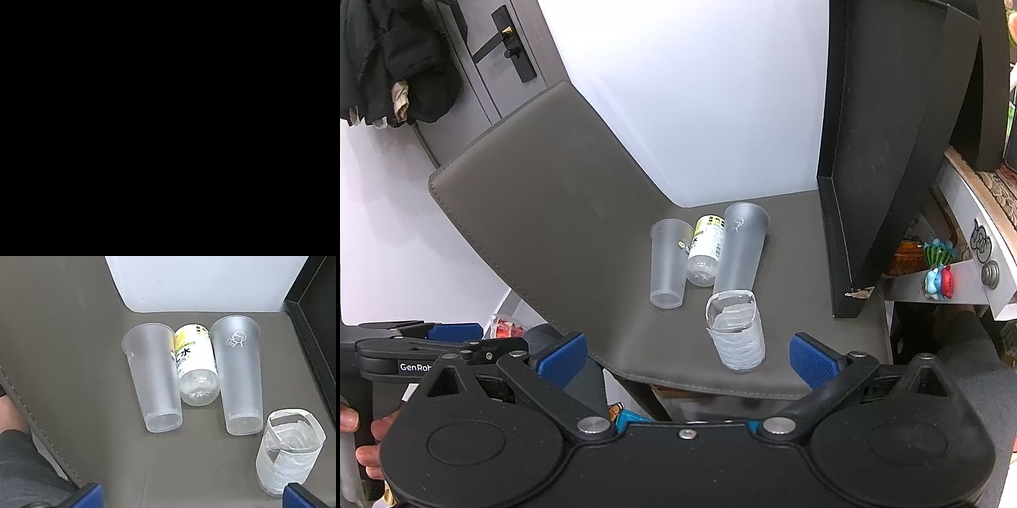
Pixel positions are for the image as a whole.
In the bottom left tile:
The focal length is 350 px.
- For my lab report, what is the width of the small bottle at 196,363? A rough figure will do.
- 0.06 m.
